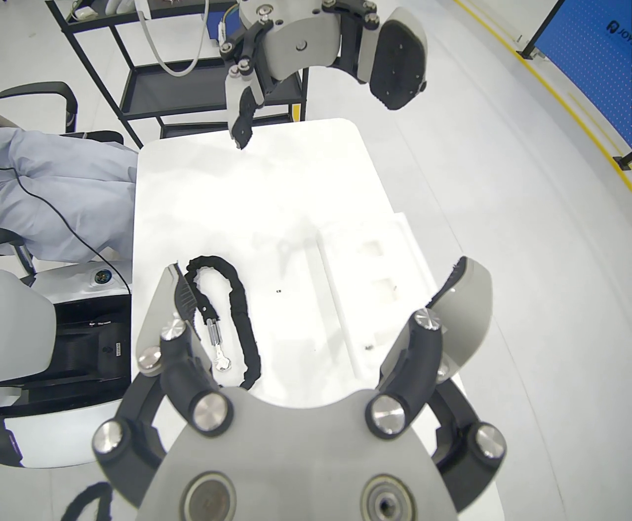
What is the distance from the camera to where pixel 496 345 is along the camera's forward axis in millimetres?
1069

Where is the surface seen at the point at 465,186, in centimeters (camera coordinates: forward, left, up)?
(145.9, -100.2, 39.9)

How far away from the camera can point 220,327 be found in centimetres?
45.4

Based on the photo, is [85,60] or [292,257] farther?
[85,60]

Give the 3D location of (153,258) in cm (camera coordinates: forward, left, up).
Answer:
(49.4, 32.9, -1.9)

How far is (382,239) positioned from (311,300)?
0.20m

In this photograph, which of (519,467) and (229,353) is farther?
(519,467)

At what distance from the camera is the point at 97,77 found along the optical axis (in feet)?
2.56

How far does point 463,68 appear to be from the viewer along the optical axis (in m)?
2.03

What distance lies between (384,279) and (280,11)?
17.23 inches

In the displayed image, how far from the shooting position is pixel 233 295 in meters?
0.47

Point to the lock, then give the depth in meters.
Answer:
(246, 320), 0.459 meters

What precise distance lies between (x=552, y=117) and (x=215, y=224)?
2.94 metres

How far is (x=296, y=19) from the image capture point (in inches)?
6.02

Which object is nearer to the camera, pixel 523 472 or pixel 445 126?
pixel 523 472

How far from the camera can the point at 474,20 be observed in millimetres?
2518

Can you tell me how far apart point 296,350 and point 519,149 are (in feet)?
7.24

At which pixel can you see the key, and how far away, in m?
(225, 363), 0.431 m

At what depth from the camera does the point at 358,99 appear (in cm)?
172.1

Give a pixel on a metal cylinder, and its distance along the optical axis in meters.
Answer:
[214,335], 0.448 meters
